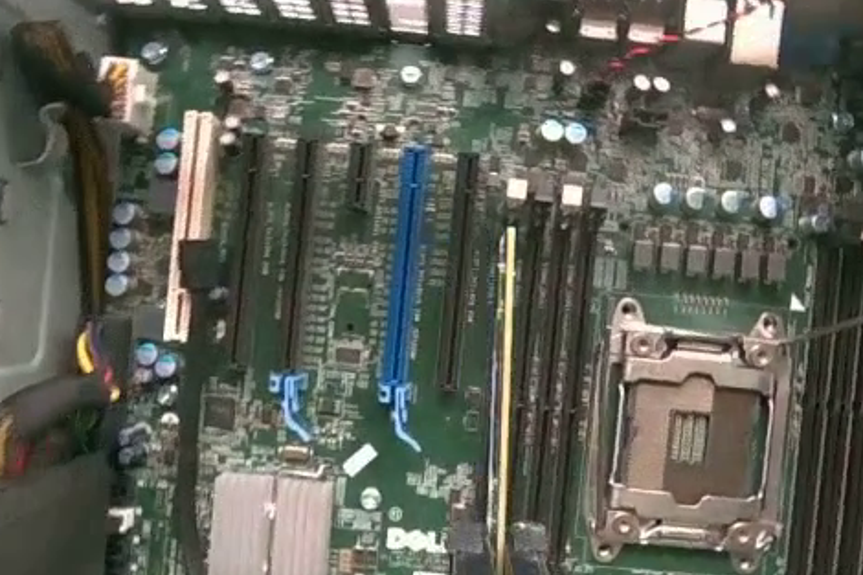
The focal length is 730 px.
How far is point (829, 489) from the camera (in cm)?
28.1
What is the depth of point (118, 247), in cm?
27.5
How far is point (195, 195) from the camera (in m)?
0.268
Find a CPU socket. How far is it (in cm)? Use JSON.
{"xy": [687, 432], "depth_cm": 28.3}
